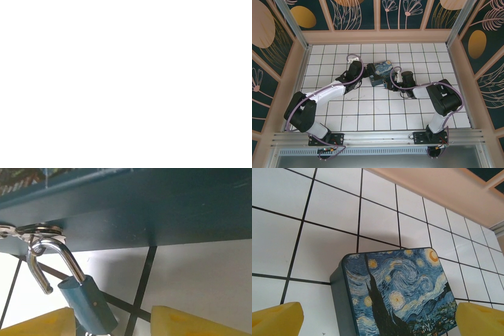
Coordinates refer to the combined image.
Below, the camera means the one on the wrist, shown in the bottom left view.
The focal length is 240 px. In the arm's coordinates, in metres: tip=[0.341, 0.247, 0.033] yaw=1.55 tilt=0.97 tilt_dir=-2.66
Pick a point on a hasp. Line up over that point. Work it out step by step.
Hasp: pixel (14, 229)
Going straight down, the gripper lands at: (140, 318)
Gap right in the picture ~ -0.012 m
Gap up in the picture ~ 0.028 m
Picture right, in the arm's axes = (cos(yaw), sin(yaw)) = (cos(1.55), sin(1.55)) = (0.021, 1.000)
Picture up, in the arm's axes = (-sin(yaw), cos(yaw)) = (-1.000, 0.021)
Move = gap right * picture right + gap up * picture up = -0.012 * (0.021, 1.000) + 0.028 * (-1.000, 0.021) = (-0.028, -0.011) m
Target = tip + move = (0.341, 0.247) + (-0.028, -0.011) = (0.313, 0.236) m
Distance to move = sqrt((-0.028)**2 + (-0.011)**2) = 0.030 m
Lined up to begin with (within 0.02 m)? 0.030 >= 0.02, so no
